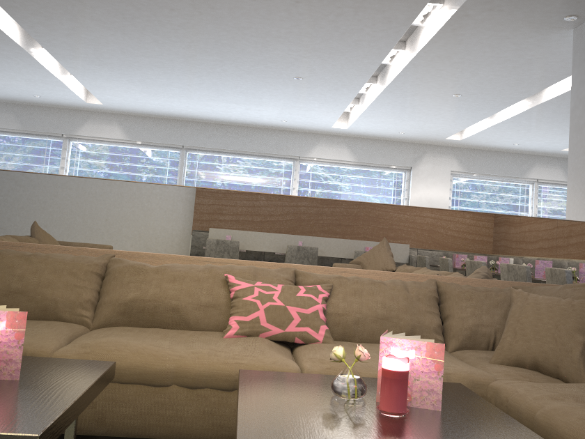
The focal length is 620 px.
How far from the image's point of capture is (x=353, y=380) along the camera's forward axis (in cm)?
154

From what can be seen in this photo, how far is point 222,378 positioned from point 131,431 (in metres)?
0.33

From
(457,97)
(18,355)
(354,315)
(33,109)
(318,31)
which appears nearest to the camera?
(18,355)

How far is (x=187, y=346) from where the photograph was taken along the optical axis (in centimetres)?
223

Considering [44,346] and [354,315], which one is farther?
[354,315]

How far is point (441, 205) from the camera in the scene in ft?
31.4

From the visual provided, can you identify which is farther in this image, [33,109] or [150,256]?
[33,109]

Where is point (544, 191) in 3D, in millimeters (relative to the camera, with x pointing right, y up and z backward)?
(4091, 447, -9897)

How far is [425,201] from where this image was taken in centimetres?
957

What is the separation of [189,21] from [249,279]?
307cm

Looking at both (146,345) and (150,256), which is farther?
(150,256)

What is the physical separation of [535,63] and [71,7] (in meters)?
3.90

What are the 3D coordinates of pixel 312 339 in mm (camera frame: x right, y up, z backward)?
(79, -471, -2450)

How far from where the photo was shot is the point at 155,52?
5.90 meters

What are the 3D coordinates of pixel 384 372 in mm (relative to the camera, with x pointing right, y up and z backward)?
(211, -351, -1435)

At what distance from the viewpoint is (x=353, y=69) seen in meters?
5.88

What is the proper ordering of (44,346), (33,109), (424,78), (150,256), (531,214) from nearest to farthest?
(44,346), (150,256), (424,78), (33,109), (531,214)

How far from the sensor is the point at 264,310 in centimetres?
245

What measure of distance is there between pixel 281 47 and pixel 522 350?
151 inches

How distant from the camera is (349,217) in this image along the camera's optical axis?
9.64 ft

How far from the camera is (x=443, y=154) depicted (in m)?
9.62

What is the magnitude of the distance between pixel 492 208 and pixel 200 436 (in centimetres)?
859

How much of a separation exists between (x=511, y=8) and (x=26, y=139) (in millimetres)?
7563
